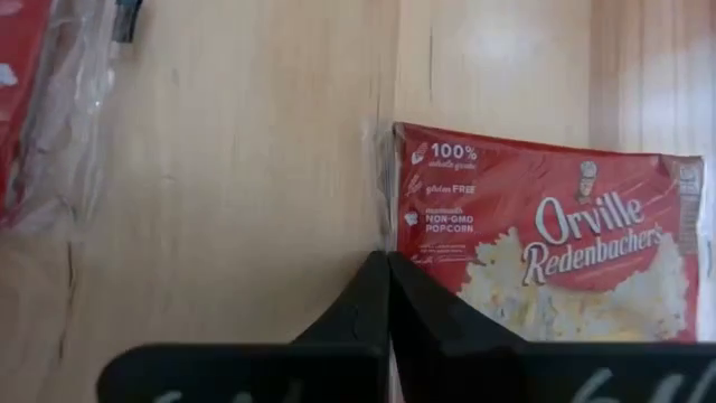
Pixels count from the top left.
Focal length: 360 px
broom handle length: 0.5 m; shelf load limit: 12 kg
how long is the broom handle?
the broom handle is 0.5 m long.
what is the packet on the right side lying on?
it's lying on a light wooden surface.
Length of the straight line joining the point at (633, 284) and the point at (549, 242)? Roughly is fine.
approximately 2 inches
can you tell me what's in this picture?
a red orville redenbacher's popcorn packet lies on a light wooden surface, with a black gripper at the bottom edge and another clear-and-red plastic-wrapped item at the left.
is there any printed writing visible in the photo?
yes, there is.
